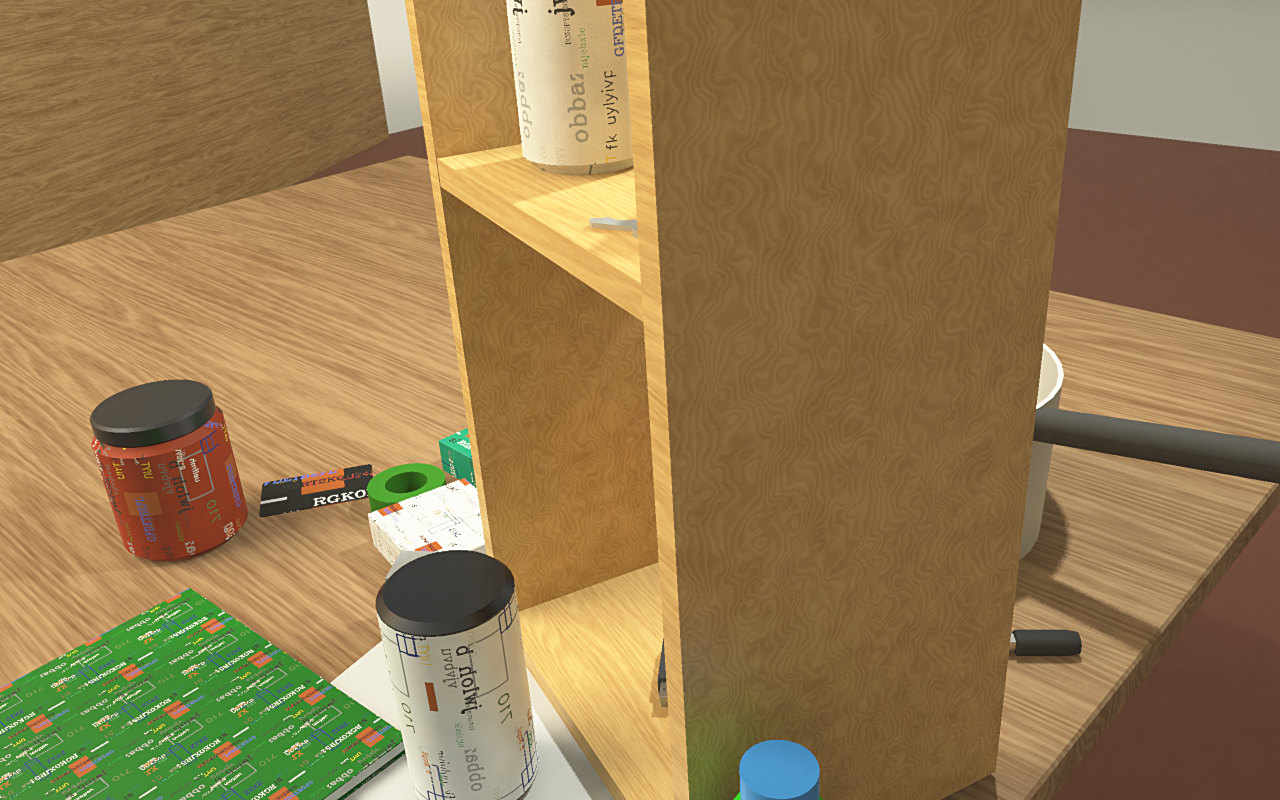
Operator: The card at pixel <315, 490> — depth? No need to be exact.
Robot: 854mm.
Operator: How far off is the can at pixel <459, 676> from whoever took this picture? No need to be exact.
Robot: Somewhere near 502mm.
Operator: Using depth, how far is the card at pixel <315, 490> from the spot at <1047, 416>? No need to be exact.
Robot: Close to 541mm.
Operator: How far is the plug at pixel <1045, 643> from where the picture was taken? No need to be exact.
Robot: Close to 625mm.
Operator: the jar at pixel <168, 469> further than 1000mm from cam
Write 1 for yes and 0 for no.
Robot: 0
